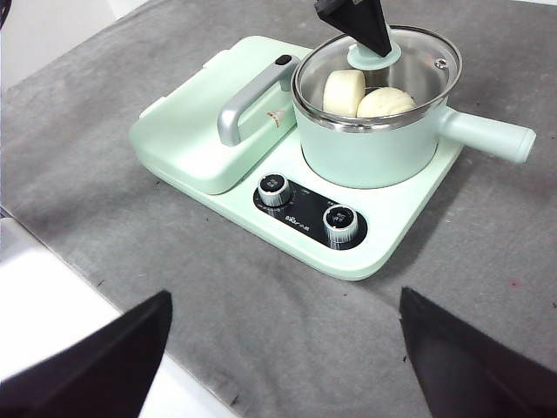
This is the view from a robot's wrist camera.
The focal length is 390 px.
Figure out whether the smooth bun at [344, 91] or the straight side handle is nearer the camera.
the straight side handle
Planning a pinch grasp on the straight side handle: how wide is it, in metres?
~0.028 m
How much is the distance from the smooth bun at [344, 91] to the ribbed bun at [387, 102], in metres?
~0.049 m
